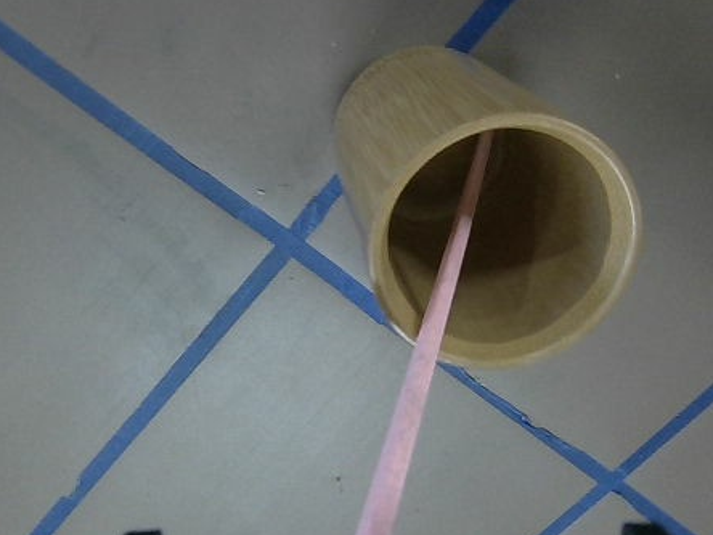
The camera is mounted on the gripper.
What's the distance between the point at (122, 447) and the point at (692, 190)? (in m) ~0.314 m
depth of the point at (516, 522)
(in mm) ~440 mm
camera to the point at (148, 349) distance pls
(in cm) ~36.6 cm
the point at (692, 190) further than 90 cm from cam no
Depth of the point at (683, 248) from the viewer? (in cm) ~37.6 cm
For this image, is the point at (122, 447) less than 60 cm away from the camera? yes
